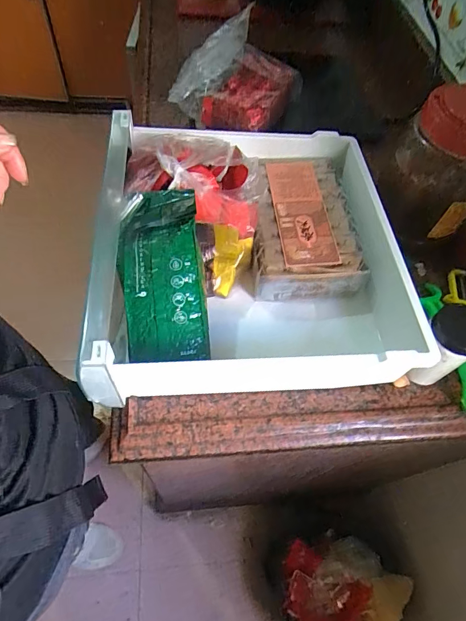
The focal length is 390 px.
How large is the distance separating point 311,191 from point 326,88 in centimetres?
84.3

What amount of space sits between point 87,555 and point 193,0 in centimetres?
150.0

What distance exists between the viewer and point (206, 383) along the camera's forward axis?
0.432 m

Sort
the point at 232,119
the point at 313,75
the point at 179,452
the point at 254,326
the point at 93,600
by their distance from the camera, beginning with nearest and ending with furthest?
the point at 179,452 → the point at 254,326 → the point at 232,119 → the point at 93,600 → the point at 313,75

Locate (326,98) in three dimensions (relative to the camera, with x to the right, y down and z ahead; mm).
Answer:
(294, -669, 1238)

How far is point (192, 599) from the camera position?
1025mm

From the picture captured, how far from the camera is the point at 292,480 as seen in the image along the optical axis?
1110 millimetres

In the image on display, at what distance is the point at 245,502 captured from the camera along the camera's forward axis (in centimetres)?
111.1

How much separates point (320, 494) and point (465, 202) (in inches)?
33.67

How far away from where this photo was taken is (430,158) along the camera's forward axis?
52.2 cm

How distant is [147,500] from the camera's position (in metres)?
1.103

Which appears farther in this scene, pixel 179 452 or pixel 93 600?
pixel 93 600

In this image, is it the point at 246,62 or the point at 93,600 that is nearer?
the point at 246,62

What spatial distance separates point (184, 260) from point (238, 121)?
14.62 inches

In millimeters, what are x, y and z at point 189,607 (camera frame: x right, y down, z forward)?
(-113, 771, 1019)

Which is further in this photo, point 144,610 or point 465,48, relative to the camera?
point 144,610

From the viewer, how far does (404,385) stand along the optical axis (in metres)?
0.486

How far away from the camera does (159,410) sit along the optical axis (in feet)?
1.459

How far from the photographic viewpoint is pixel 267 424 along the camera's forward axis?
1.454ft

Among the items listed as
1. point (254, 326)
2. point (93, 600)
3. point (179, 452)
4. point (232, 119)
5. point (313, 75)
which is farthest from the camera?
point (313, 75)

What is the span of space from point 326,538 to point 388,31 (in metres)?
1.302

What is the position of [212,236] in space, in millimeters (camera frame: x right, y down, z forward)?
(-25, -91, 481)

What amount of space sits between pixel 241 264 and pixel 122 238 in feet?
0.518
